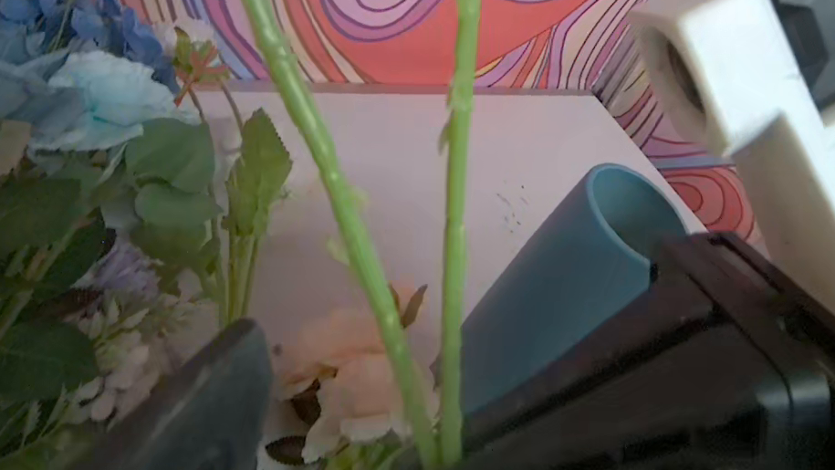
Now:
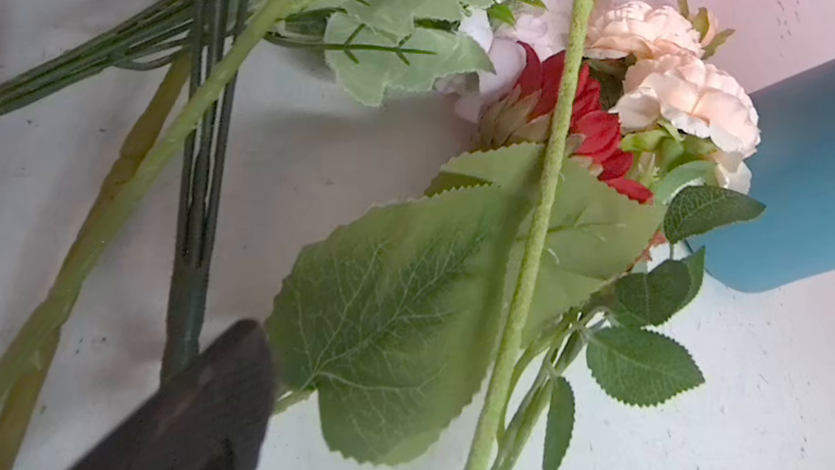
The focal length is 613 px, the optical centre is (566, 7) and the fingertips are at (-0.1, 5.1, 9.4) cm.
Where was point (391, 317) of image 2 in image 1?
out of view
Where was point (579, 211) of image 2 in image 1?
out of view
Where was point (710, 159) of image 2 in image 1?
[405, 441]
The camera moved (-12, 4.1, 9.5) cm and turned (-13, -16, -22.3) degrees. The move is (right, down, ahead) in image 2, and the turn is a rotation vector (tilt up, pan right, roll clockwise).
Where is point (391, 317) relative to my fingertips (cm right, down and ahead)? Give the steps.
In image 1: out of view, so can't triangulate
Depth by eye ≈ 18.6 cm
Right of the camera ≈ -5.3 cm
Down from the camera ≈ 8.8 cm
Offset = (right, down, depth) − fingertips = (-5.3, 8.8, 18.6) − (-0.1, 5.1, 9.4) = (-5.2, 3.7, 9.2) cm
Would closing now pinch that exact spot? no
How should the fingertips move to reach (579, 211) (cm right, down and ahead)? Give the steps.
In image 1: out of view, so can't triangulate
Depth by eye ≈ 22.6 cm
Right of the camera ≈ 0.5 cm
Down from the camera ≈ 7.0 cm
Offset = (right, down, depth) − fingertips = (0.5, 7.0, 22.6) − (-0.1, 5.1, 9.4) = (0.6, 1.9, 13.2) cm
Would closing now pinch that exact spot? no
